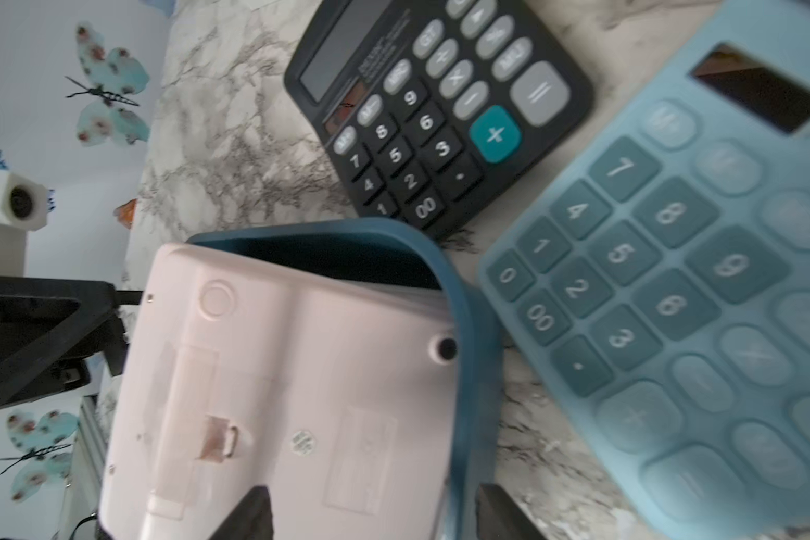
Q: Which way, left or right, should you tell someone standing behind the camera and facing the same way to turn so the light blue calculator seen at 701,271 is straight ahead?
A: Right
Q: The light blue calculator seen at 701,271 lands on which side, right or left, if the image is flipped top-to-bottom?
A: Right
